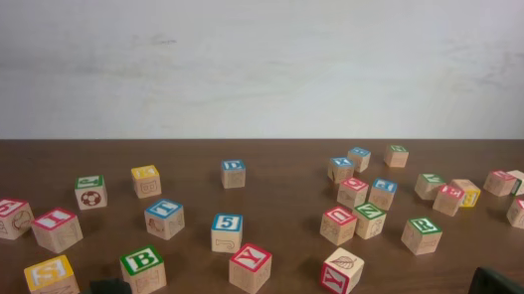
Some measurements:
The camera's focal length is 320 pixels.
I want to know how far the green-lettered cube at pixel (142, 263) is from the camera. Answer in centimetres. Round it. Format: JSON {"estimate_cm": 29}
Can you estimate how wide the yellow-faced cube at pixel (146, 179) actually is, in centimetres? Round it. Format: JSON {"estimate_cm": 3}
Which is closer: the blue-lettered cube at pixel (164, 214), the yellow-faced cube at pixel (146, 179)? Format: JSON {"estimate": "blue-lettered cube"}
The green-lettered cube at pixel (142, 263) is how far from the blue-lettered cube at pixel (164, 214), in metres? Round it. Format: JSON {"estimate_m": 0.07}
